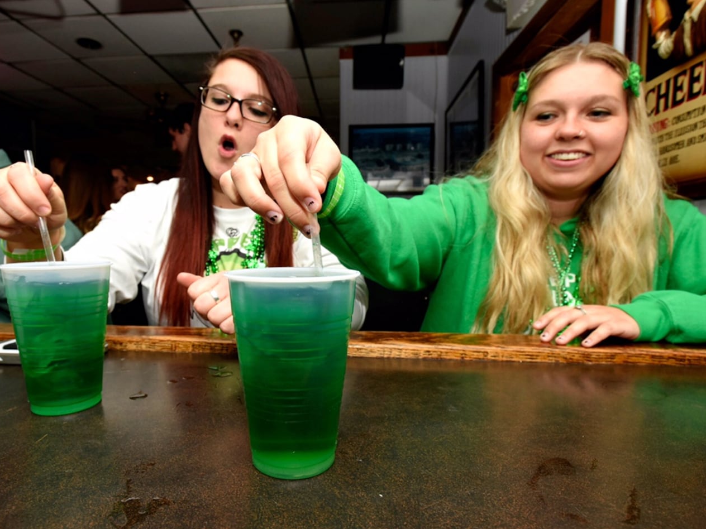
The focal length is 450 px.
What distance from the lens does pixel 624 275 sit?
113 cm

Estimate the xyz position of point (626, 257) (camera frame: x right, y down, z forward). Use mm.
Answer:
(687, -18, 1132)

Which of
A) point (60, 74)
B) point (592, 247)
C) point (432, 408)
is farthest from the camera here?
point (60, 74)

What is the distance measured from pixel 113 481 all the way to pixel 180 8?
158 inches

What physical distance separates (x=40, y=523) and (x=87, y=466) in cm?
8

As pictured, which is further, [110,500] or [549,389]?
[549,389]

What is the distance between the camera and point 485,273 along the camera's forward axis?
120cm

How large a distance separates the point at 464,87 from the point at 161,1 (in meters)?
2.42

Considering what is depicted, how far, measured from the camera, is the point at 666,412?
0.53 meters

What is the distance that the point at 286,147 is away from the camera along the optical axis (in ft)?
1.63

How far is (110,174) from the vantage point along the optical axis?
2696mm

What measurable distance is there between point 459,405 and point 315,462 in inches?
8.8

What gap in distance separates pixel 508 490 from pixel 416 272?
2.32ft

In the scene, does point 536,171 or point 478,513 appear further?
point 536,171

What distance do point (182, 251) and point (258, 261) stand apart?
0.21 metres

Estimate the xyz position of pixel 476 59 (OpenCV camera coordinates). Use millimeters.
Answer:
(888, -1471, 3211)

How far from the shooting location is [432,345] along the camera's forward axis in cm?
76

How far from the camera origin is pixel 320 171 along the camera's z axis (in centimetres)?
58

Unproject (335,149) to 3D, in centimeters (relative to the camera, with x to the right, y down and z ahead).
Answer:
(-2, -16, 60)

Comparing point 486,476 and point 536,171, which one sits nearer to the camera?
point 486,476

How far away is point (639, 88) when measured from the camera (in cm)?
117

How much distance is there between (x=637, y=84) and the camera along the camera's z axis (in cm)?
115

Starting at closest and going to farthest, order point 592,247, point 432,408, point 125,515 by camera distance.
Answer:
point 125,515 < point 432,408 < point 592,247
